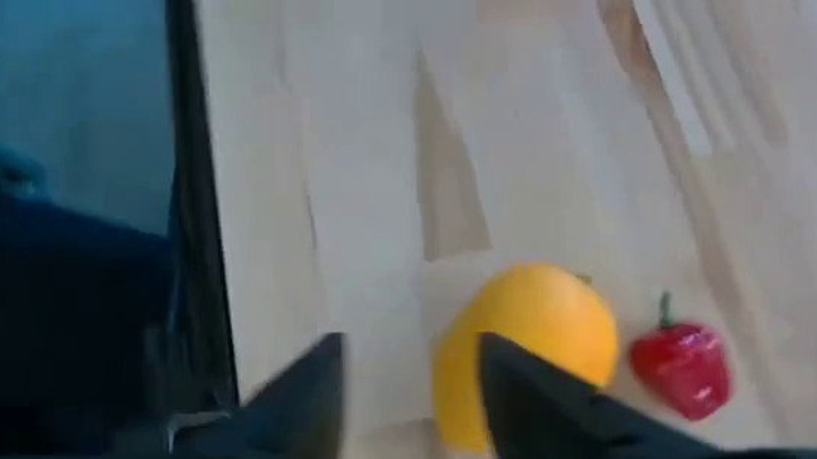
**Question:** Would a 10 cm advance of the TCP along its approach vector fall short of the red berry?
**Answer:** no

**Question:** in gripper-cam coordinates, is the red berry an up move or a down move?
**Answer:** Needs to go down.

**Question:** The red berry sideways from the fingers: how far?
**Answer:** 10 cm to the right, roughly.

